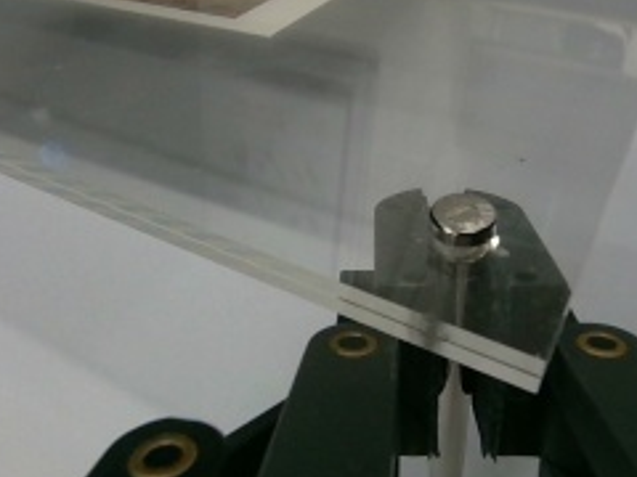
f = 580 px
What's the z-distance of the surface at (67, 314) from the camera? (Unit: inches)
6in
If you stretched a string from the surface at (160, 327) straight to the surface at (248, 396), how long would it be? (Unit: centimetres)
3cm
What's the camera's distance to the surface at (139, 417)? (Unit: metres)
0.14m
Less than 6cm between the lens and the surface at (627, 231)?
no
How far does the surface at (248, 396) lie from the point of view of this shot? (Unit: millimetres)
133mm
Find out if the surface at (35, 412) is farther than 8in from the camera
no
